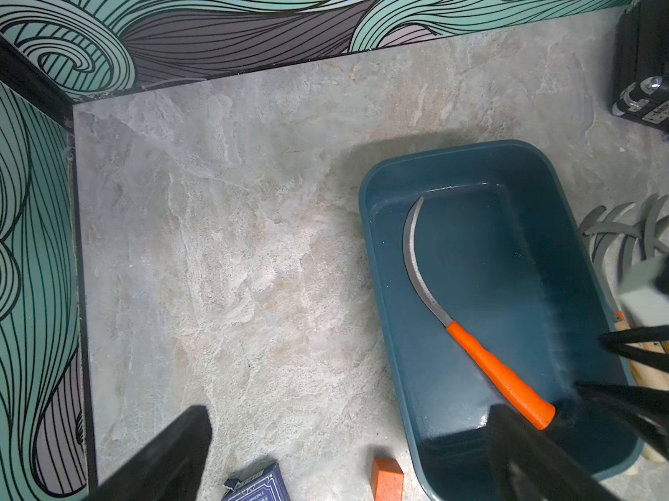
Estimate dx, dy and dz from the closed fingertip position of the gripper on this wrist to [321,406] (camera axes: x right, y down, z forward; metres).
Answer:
(-0.019, 0.121, 0.238)

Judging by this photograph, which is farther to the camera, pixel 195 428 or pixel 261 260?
pixel 261 260

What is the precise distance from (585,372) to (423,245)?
23.2 cm

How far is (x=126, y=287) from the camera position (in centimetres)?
36.5

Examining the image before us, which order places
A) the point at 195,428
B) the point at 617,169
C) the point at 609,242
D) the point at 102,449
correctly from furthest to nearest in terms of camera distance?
1. the point at 617,169
2. the point at 609,242
3. the point at 102,449
4. the point at 195,428

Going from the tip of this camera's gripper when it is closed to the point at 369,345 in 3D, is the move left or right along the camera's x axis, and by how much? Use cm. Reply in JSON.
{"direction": "right", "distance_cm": 3.9}

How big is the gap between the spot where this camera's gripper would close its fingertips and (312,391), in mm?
266

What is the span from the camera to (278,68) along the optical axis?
432mm

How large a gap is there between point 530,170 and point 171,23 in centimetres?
49.5

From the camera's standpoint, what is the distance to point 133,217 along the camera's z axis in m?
0.384

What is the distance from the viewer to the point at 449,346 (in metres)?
0.344

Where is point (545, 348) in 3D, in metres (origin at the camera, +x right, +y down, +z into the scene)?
(0.267, 0.116, 0.341)

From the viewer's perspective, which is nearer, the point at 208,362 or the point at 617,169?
the point at 208,362

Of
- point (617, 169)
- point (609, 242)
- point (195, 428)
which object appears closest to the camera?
point (195, 428)

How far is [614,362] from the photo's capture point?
0.936 ft

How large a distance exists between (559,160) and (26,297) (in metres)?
0.714

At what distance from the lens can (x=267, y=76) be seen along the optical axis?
429 millimetres

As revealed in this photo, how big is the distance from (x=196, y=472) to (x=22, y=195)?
46.2 centimetres

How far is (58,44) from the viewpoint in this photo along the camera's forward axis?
0.377 metres

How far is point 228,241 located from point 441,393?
32.0 cm

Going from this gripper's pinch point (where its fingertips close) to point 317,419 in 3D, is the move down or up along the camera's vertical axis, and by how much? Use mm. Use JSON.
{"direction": "down", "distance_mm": 135}

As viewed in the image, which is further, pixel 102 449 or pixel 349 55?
pixel 349 55

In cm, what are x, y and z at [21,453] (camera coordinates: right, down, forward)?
(-32.2, 19.6, 30.2)

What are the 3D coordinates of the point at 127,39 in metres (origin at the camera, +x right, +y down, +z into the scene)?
(-0.269, -0.258, 0.384)

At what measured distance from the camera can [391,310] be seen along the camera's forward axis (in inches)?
13.98

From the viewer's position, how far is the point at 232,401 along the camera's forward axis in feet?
1.100

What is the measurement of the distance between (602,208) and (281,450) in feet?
1.724
